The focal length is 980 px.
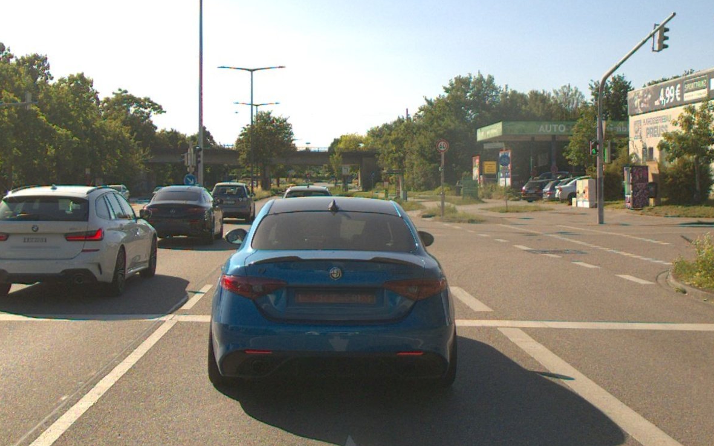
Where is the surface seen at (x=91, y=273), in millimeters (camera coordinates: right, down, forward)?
(-3288, 597, 12100)

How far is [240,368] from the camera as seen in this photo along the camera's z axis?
6.38 metres

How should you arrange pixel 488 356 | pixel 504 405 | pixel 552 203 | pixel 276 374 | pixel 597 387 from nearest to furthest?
pixel 276 374 → pixel 504 405 → pixel 597 387 → pixel 488 356 → pixel 552 203

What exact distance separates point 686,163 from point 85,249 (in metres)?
38.1

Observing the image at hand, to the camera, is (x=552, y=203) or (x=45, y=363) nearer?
(x=45, y=363)

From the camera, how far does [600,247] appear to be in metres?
25.0

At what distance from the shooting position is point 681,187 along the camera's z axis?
45.0 metres

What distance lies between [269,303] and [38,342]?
3966 millimetres

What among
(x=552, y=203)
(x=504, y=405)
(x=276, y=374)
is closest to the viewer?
(x=276, y=374)

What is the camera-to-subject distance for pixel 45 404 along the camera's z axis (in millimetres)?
6788

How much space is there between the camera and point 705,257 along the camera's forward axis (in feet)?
48.6

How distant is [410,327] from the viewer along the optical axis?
649 centimetres

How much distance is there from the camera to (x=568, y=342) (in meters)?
9.87

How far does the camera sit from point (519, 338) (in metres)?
10.0

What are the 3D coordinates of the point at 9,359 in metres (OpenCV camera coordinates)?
(-3.03, 1.13, 8.52)

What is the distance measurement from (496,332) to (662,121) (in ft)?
156

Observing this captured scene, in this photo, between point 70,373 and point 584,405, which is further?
point 70,373

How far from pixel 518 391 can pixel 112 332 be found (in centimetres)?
449

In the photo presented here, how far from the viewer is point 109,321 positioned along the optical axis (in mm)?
10894

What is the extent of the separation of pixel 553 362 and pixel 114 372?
3741mm

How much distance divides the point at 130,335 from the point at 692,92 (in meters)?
45.5

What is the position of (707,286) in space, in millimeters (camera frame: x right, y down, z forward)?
(5123, 881, 14382)
